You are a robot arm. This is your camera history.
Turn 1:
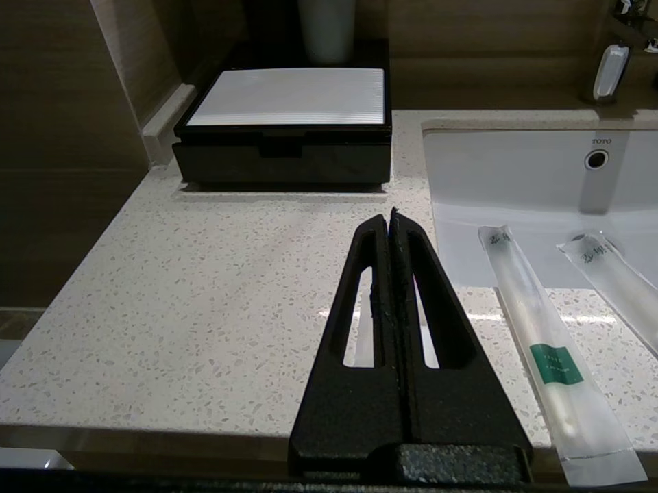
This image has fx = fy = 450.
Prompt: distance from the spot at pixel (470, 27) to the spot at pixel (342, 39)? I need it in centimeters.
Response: It's about 19.8 cm.

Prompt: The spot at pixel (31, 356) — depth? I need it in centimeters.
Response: 33.2 cm, roughly.

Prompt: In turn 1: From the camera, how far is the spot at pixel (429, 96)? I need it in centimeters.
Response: Somewhere near 62.7 cm.

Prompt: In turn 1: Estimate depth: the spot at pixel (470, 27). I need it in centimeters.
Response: That's 60.8 cm.

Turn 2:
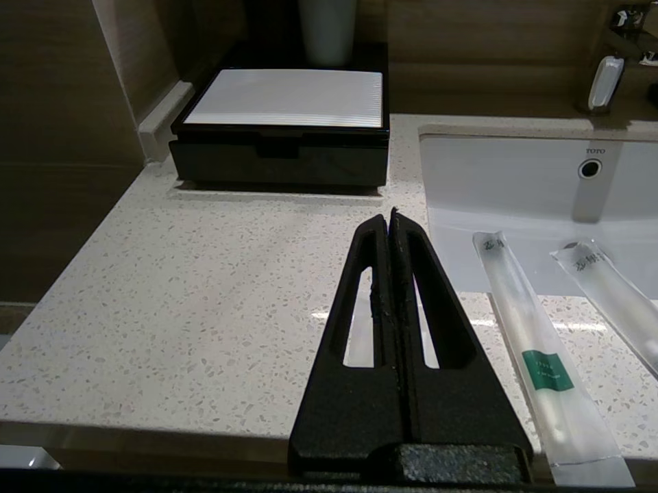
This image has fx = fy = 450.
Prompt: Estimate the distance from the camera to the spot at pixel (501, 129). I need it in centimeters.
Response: The depth is 57.9 cm.

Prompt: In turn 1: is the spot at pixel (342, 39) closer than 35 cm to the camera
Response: No.

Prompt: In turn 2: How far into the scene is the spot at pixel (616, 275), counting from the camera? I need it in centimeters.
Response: Maybe 34.3 cm.

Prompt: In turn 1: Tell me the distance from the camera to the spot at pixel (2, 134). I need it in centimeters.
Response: Close to 51.9 cm.

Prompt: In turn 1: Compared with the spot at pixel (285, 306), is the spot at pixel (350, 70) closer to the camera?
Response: No.

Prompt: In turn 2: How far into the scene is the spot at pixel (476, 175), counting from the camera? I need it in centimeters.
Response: Depth: 61.4 cm.

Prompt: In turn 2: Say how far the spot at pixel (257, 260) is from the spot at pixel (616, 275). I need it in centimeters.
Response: They're about 29.5 cm apart.

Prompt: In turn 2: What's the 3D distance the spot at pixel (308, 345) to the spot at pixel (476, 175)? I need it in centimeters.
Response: Roughly 40.3 cm.

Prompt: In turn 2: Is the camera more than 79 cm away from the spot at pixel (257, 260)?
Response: No.

